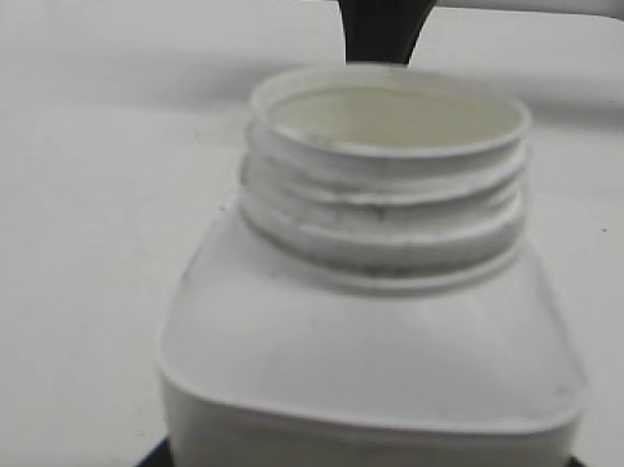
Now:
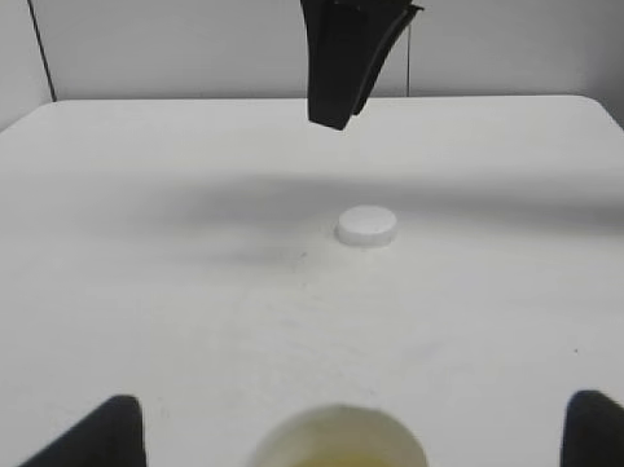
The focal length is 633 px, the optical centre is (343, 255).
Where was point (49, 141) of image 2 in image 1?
[37, 14]
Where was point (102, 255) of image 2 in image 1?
[89, 113]
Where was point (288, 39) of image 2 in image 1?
out of view
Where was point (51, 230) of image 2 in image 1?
[33, 88]
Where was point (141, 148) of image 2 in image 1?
[137, 25]
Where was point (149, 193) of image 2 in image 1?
[143, 63]
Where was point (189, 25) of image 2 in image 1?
out of view
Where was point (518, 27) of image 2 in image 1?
out of view
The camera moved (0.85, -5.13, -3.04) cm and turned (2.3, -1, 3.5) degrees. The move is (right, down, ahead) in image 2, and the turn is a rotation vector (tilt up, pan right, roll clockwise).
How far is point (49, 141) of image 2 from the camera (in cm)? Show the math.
In image 1: (37, 14)
Lens distortion: small
Corrected for the turn = (37, 14) rotated by (-2.3, 1, -3.5) degrees = (42, 63)
Shift in y = 63 - 141 = -78 px
Pixels from centre = 63 - 255 = -192 px
Depth = (focal length * move down - pixels from centre * move ahead) / shift = (633 * (-5.13) - (-192) * (-3.04)) / (-78) = (-3247.29 - 583.68) / (-78) = -3830.97 / (-78) = 49.1 cm
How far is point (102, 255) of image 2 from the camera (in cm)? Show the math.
In image 1: (89, 113)
Lens distortion: small
Corrected for the turn = (89, 113) rotated by (-2.3, 1, -3.5) degrees = (96, 155)
Shift in y = 155 - 255 = -100 px
Pixels from centre = 155 - 255 = -100 px
Depth = (focal length * move down - pixels from centre * move ahead) / shift = (633 * (-5.13) - (-100) * (-3.04)) / (-100) = (-3247.29 - 304) / (-100) = -3551.29 / (-100) = 35.5 cm
